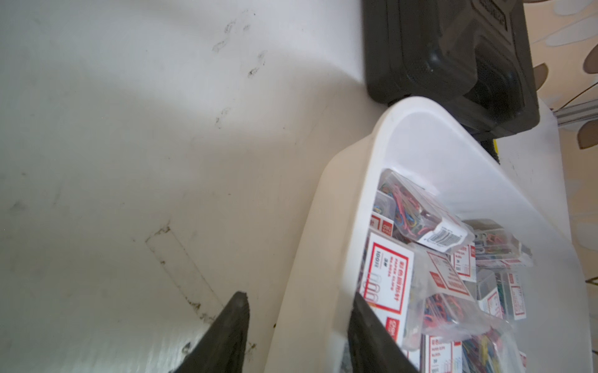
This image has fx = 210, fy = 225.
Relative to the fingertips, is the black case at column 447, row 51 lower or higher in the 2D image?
Higher
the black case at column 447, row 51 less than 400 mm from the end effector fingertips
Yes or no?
Yes
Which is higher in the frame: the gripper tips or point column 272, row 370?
The gripper tips
